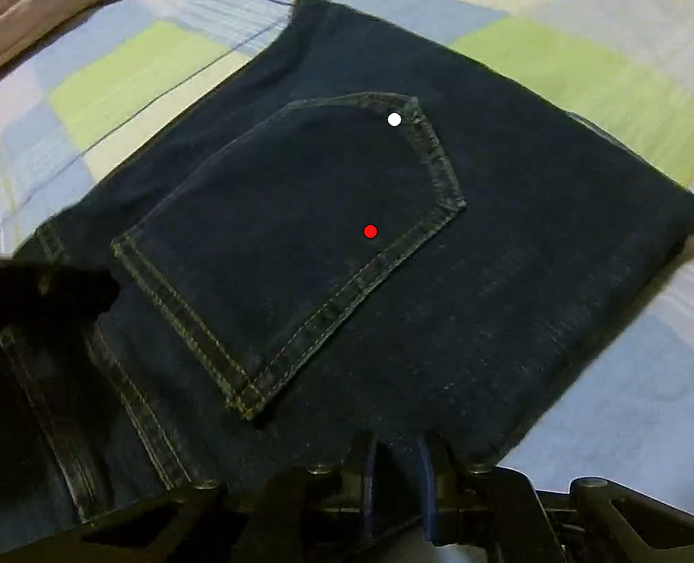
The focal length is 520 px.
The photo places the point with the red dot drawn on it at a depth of 7.4 inches.
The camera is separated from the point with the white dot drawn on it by 8.6 inches.
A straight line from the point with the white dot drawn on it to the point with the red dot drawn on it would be 2.5 inches long.
